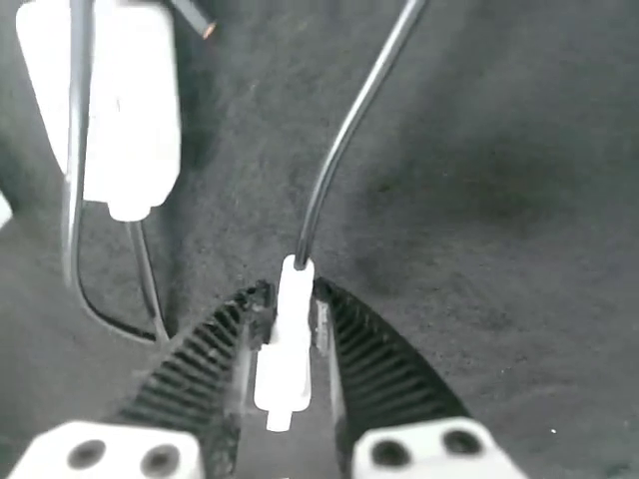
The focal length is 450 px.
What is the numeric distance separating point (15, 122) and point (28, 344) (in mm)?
118

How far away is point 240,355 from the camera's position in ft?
0.330

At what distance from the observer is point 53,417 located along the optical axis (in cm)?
25.0

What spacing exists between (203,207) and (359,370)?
8.4cm

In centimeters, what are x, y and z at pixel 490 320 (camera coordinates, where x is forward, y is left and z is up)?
(17.4, -6.7, -3.4)

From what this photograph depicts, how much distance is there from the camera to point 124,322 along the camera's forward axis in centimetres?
19.5

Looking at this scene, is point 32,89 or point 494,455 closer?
point 494,455

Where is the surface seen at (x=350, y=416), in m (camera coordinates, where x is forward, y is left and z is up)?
(0.084, -0.007, -0.034)

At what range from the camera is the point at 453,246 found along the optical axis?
0.154 m

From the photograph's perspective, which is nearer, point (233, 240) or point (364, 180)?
point (364, 180)

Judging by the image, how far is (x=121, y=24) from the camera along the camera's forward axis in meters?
0.106

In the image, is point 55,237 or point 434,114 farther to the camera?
point 55,237

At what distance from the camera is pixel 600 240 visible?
0.484ft

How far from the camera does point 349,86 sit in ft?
0.407

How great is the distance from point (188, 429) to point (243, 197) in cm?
8.3

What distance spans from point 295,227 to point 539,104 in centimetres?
8.1

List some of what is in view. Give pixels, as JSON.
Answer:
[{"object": "held plug", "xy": [285, 370]}]

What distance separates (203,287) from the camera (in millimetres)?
177
